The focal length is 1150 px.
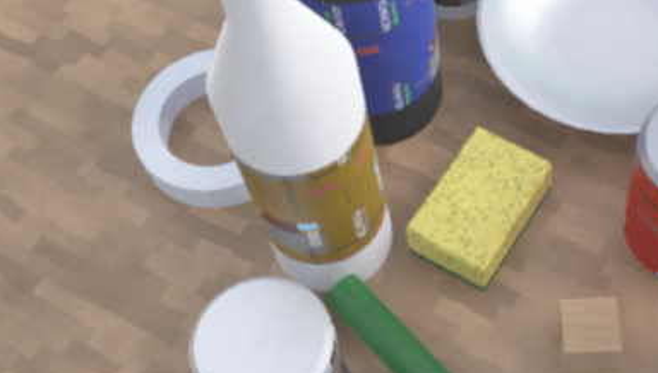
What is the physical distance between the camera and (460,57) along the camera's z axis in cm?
80.0

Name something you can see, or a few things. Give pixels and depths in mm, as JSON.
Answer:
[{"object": "bottle", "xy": [292, 108], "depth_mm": 557}]

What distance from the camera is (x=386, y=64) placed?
0.693 metres

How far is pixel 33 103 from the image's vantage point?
83.2 centimetres

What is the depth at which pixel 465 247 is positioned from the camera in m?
0.693

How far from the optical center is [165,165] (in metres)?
0.763

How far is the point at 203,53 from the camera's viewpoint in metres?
0.802

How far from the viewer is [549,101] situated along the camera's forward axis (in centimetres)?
75.4
